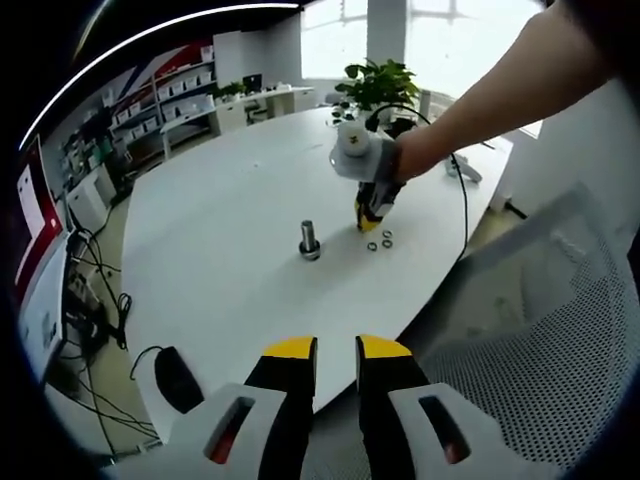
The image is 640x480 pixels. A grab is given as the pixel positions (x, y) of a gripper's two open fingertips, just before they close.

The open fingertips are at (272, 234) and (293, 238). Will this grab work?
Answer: No

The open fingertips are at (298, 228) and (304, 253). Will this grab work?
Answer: Yes

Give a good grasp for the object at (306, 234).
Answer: [[296, 240], [321, 238]]

